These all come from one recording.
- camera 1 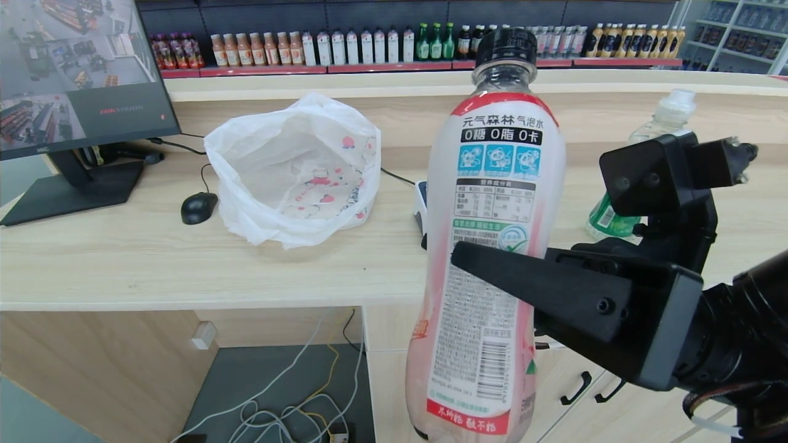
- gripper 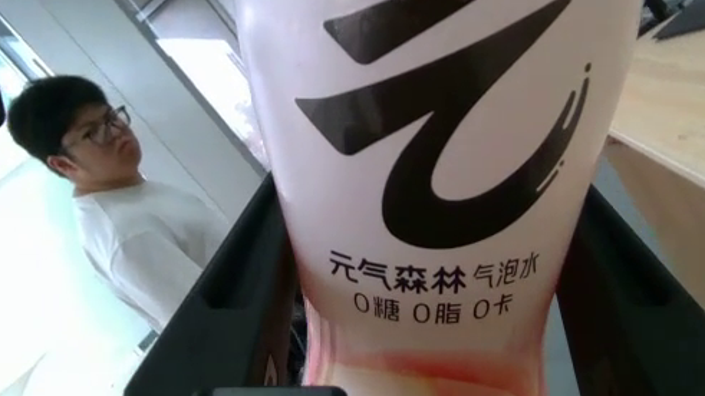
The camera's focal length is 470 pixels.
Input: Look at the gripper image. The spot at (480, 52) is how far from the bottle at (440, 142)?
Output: 0.5 inches
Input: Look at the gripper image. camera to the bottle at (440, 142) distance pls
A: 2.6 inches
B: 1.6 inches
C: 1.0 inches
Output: A
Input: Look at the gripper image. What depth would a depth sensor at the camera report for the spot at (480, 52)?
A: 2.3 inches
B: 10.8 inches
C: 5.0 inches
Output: A
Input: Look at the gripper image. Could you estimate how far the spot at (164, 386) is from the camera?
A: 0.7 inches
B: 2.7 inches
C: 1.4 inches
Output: B
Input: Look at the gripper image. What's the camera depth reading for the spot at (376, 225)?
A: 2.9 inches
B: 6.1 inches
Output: A
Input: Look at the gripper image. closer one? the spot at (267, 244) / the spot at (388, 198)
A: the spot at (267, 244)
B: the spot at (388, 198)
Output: B
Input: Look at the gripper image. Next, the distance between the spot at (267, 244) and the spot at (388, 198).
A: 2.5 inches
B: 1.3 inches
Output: B
